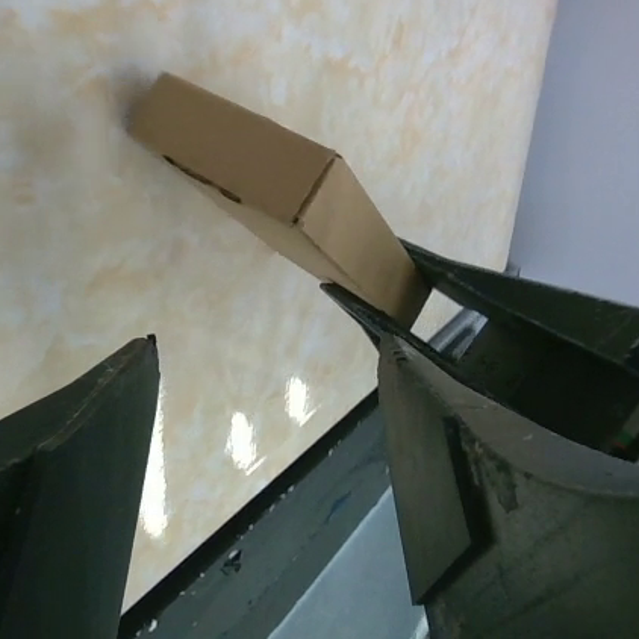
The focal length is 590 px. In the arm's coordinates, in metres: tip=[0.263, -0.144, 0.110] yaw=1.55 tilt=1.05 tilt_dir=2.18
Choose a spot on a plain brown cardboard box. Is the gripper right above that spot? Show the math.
Plain brown cardboard box: at (289, 188)
Going straight down, the gripper lands at: (37, 279)
Error right in the image ≈ 0.033 m
Error up in the image ≈ 0.035 m
Image right, in the arm's axes = (cos(yaw), sin(yaw)) = (cos(1.55), sin(1.55)) = (0.021, 1.000)
Image up, in the arm's axes = (-sin(yaw), cos(yaw)) = (-1.000, 0.021)
Move = error right · image right + error up · image up = 0.033 · (0.021, 1.000) + 0.035 · (-1.000, 0.021) = (-0.034, 0.034) m
Target = tip + move = (0.263, -0.144) + (-0.034, 0.034) = (0.229, -0.110) m
Distance to move = √((-0.034)² + 0.034²) = 0.048 m
Lined up (within 0.02 m)? 0.048 ≥ 0.02, so no
